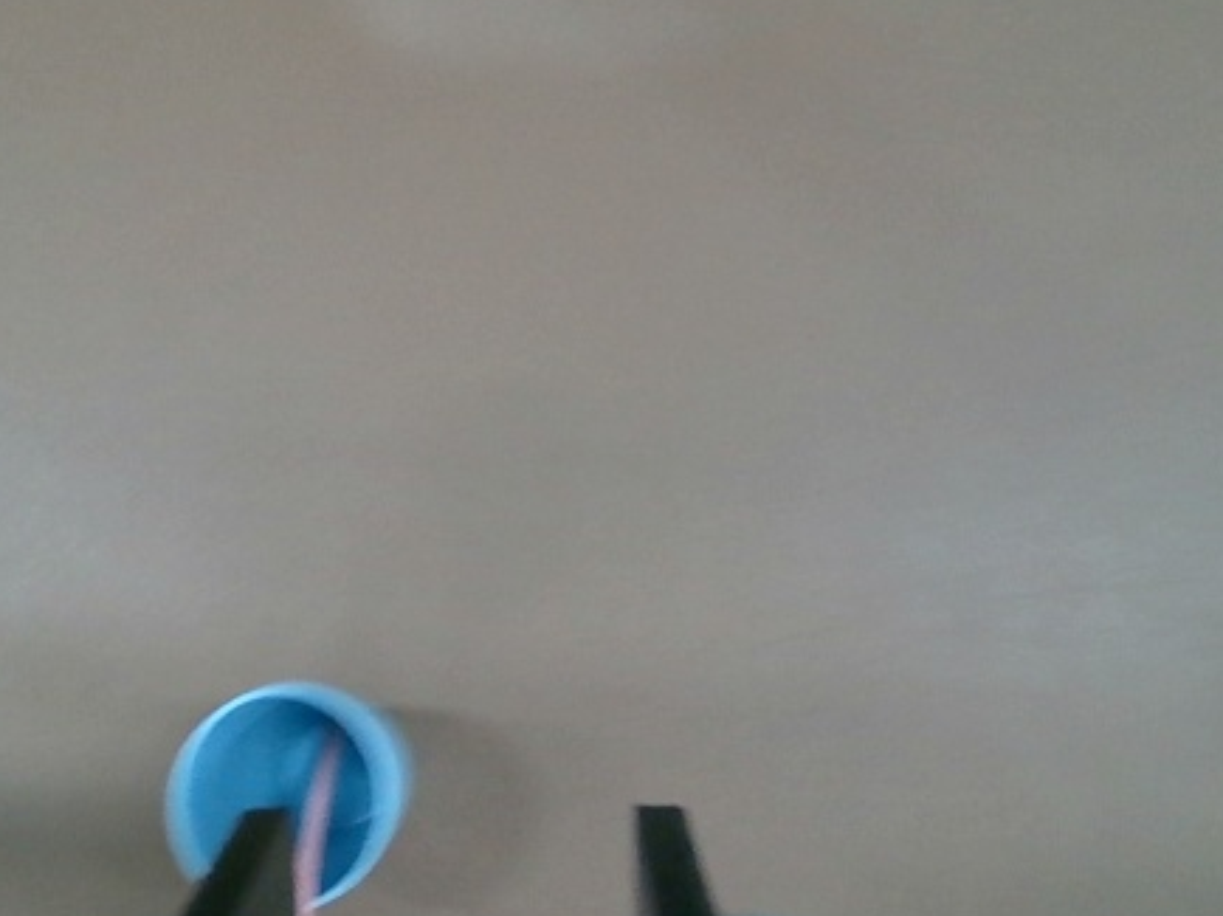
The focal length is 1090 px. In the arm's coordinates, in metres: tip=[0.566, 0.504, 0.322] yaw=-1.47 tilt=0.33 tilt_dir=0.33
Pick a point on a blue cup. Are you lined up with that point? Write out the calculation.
Blue cup: at (249, 759)
Spot straight below the gripper: (562, 744)
Error right in the image ≈ -0.125 m
Error up in the image ≈ -0.002 m
Image right, in the arm's axes = (cos(yaw), sin(yaw)) = (cos(-1.47), sin(-1.47)) = (0.101, -0.995)
Image up, in the arm's axes = (-sin(yaw), cos(yaw)) = (0.995, 0.101)
Move = error right × image right + error up × image up = -0.125 × (0.101, -0.995) + (-0.002) × (0.995, 0.101) = (-0.015, 0.124) m
New position = tip + move = (0.566, 0.504) + (-0.015, 0.124) = (0.551, 0.628) m
Distance to move = √((-0.015)² + 0.124²) = 0.125 m
Lined up (within 0.02 m)? 0.125 ≥ 0.02, so no
